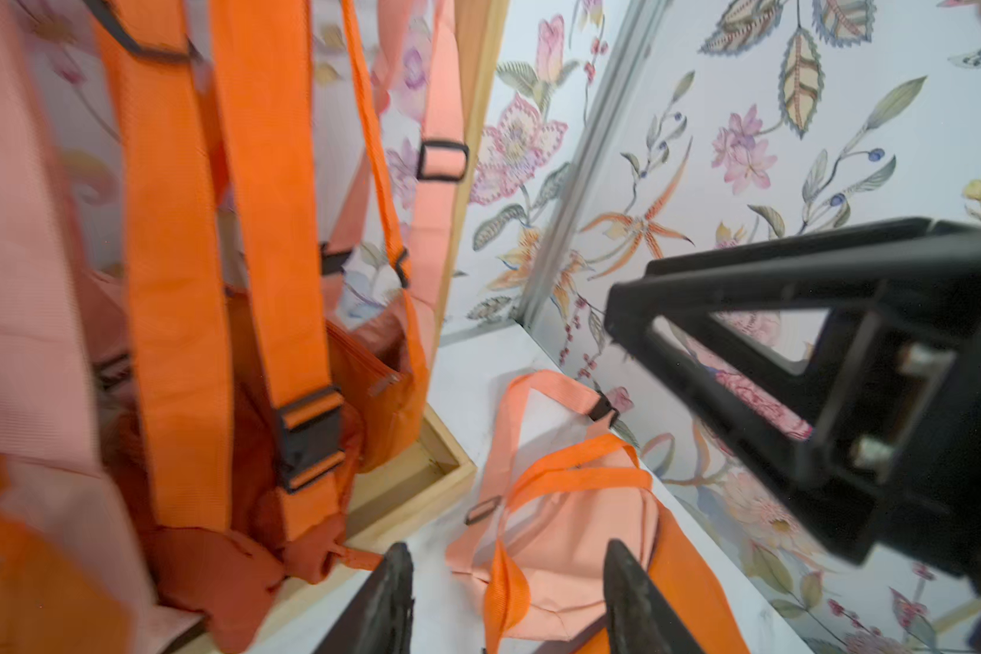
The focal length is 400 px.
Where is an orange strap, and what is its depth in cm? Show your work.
Pixel: (175, 291)
Opposite edges: (150, 62), (199, 526)
Size in pixels = √((199 - 150)² + (526 - 62)²) = 467 px
True size ≈ 21.4 cm
Depth = focal length × true size / size in pixels = 400 × 21.4 / 467 = 18.3 cm
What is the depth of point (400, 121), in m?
0.46
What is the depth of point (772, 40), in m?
0.45
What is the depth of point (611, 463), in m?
0.53
